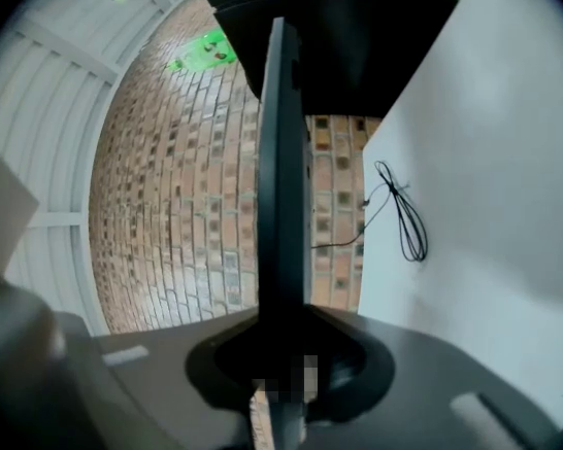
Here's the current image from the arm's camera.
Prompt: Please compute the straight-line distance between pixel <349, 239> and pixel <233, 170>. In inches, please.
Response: 16.9 in or so.

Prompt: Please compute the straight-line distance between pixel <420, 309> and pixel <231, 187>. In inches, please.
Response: 21.9 in or so.

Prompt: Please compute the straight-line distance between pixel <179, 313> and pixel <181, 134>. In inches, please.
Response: 29.6 in or so.

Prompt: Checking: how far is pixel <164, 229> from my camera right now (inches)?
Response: Around 21.8 in.

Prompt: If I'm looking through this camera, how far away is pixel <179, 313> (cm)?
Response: Estimated at 55.1 cm.

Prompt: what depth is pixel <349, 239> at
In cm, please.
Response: Somewhere near 43.3 cm.

